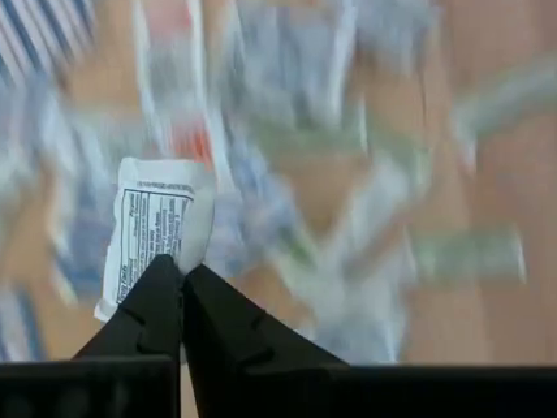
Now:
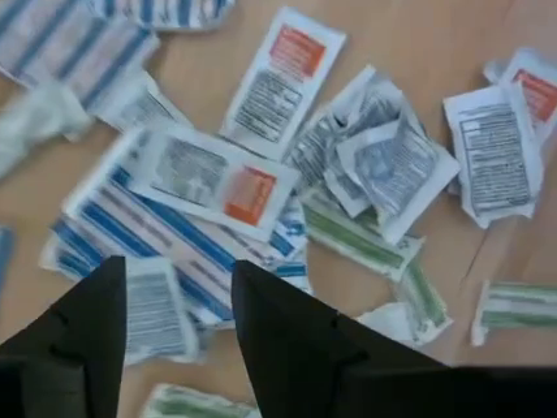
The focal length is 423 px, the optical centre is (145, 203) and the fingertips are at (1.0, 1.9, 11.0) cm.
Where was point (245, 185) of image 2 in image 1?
[182, 134]
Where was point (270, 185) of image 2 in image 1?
[202, 125]
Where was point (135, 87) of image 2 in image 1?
[53, 108]
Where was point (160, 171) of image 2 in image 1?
[106, 165]
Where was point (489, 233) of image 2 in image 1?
[420, 55]
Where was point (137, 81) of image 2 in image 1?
[51, 102]
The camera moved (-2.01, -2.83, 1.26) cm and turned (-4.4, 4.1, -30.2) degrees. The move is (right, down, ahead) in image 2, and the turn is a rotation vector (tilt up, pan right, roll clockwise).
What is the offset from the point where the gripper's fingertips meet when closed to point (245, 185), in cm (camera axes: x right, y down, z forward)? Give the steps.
Same point in image 1: (182, 134)
Lens distortion: small
With the camera's turn undone = (182, 134) rotated by (4.4, -4.1, 30.2) degrees = (192, 123)
Shift in y = 123 - 185 = -62 px
Pixels from centre = 123 - 203 = -80 px
Depth = (focal length × move down - pixels from centre × move ahead) / shift = (423 × (-2.83) - (-80) × 1.26) / (-62) = (-1197.09 - (-100.8)) / (-62) = -1096.29 / (-62) = 17.7 cm
Right of the camera = (x - centre x) × depth / focal length = (245 - 145) × 17.7 / 423 = 4.2 cm
Down from the camera = (y - centre y) × depth / focal length = (185 - 203) × 17.7 / 423 = -0.8 cm
Offset = (right, down, depth) - fingertips = (4.2, -0.8, 17.7) - (1.0, 1.9, 11.0) = (3.2, -2.7, 6.7) cm
Between the fingers? no
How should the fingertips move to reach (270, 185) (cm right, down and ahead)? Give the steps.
Same point in image 1: (202, 125)
Lens distortion: small
With the camera's turn undone = (202, 125) rotated by (4.4, -4.1, 30.2) degrees = (213, 125)
Shift in y = 125 - 185 = -60 px
Pixels from centre = 125 - 203 = -78 px
Depth = (focal length × move down - pixels from centre × move ahead) / shift = (423 × (-2.83) - (-78) × 1.26) / (-60) = (-1197.09 - (-98.28)) / (-60) = -1098.81 / (-60) = 18.3 cm
Right of the camera = (x - centre x) × depth / focal length = (270 - 145) × 18.3 / 423 = 5.4 cm
Down from the camera = (y - centre y) × depth / focal length = (185 - 203) × 18.3 / 423 = -0.8 cm
Offset = (right, down, depth) - fingertips = (5.4, -0.8, 18.3) - (1.0, 1.9, 11.0) = (4.4, -2.7, 7.3) cm
Between the fingers? no
